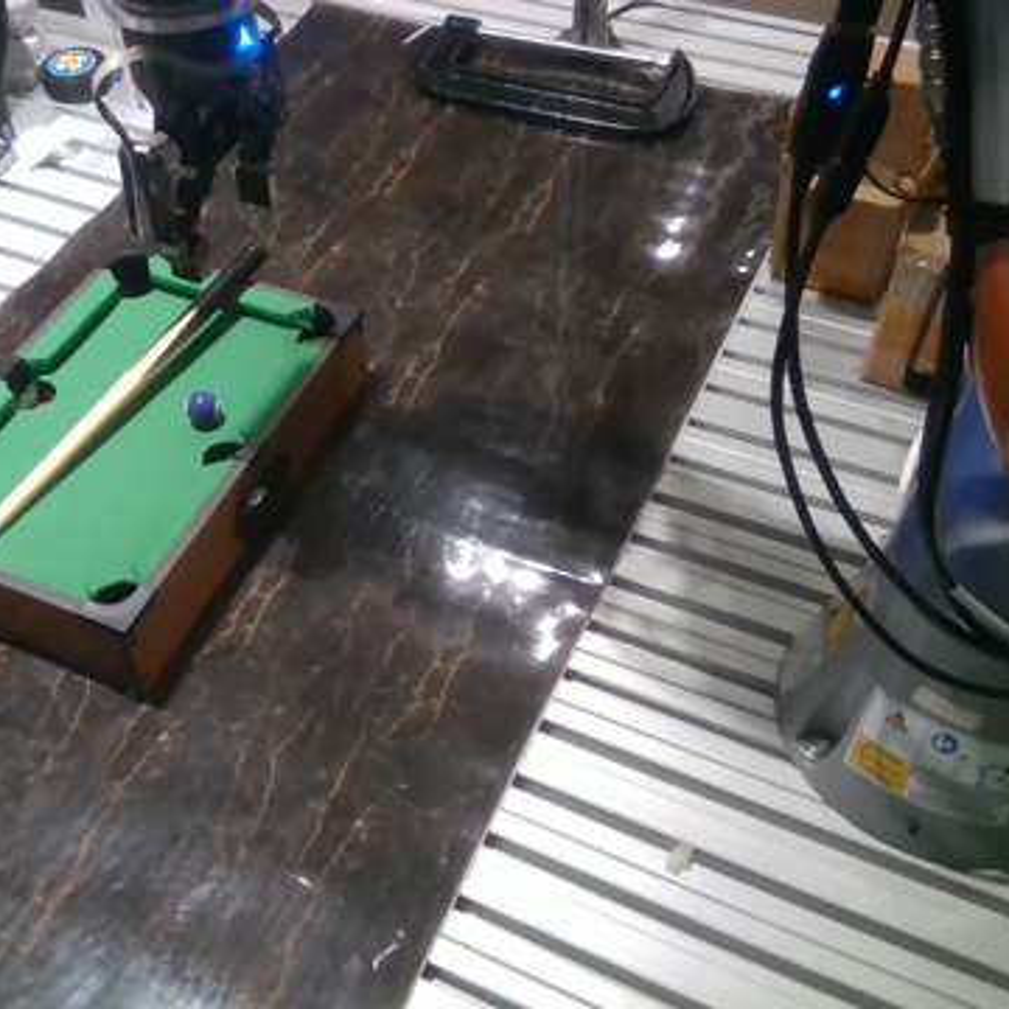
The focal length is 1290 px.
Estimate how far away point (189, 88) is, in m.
0.719
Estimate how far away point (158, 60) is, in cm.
71.0
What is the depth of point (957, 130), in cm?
51.0
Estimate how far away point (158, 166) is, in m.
0.725
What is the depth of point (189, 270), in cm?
80.0
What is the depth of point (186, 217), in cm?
76.8
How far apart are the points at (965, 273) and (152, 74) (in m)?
0.441
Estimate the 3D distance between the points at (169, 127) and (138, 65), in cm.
3.8
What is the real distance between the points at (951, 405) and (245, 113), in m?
0.442
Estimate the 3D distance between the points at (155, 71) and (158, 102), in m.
0.019
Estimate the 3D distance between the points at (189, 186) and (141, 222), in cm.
3.6
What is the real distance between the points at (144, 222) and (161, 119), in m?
0.060
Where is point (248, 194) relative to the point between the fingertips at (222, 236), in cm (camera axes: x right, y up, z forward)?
1.4, 3.3, 2.4
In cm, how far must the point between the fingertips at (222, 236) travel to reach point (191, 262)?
5.1
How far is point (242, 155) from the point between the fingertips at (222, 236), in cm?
5.5
